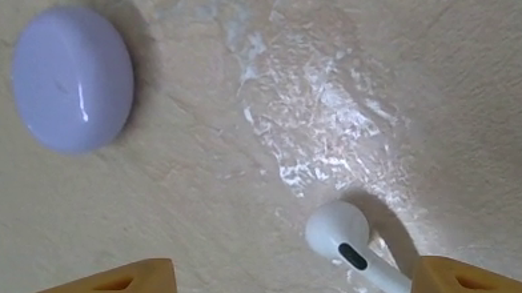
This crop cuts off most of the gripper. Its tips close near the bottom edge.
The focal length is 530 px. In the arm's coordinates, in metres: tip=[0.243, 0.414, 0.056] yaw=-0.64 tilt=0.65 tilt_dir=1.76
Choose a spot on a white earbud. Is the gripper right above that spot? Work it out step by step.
White earbud: at (337, 228)
Going straight down, the gripper lands at: (374, 225)
Error right in the picture ≈ -0.007 m
Error up in the picture ≈ 0.000 m
Picture right, in the arm's axes = (cos(yaw), sin(yaw)) = (cos(-0.64), sin(-0.64)) = (0.802, -0.597)
Picture up, in the arm's axes = (-sin(yaw), cos(yaw)) = (0.597, 0.802)
Move = error right × picture right + error up × picture up = -0.007 × (0.802, -0.597) + 0.000 × (0.597, 0.802) = (-0.006, 0.004) m
New position = tip + move = (0.243, 0.414) + (-0.006, 0.004) = (0.237, 0.418) m
Distance to move = √((-0.006)² + 0.004²) = 0.007 m
Lined up (within 0.02 m)? 0.007 < 0.02, so yes
